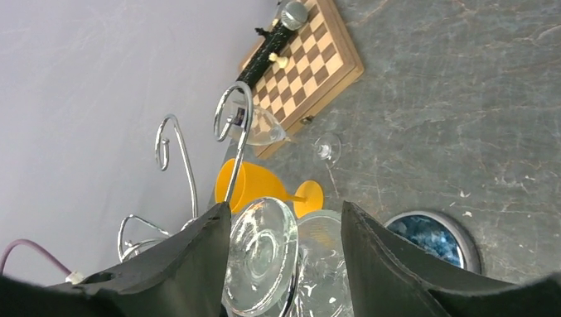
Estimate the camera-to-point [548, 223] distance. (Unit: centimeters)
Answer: approximately 35.9cm
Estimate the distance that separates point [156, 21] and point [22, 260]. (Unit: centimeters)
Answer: approximately 59.3cm
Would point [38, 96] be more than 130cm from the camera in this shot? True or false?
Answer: false
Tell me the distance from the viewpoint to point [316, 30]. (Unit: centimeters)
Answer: approximately 69.3cm
